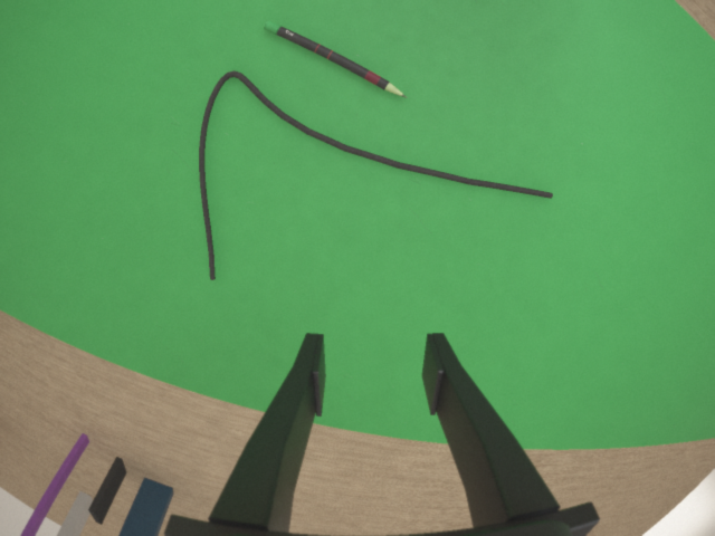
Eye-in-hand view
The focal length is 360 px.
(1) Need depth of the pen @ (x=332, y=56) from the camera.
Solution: 24.6 centimeters
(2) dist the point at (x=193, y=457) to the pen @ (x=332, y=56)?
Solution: 186.9 centimeters
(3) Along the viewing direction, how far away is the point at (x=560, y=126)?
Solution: 27.3 centimeters
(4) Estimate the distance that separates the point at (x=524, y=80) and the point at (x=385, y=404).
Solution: 36.6 centimeters
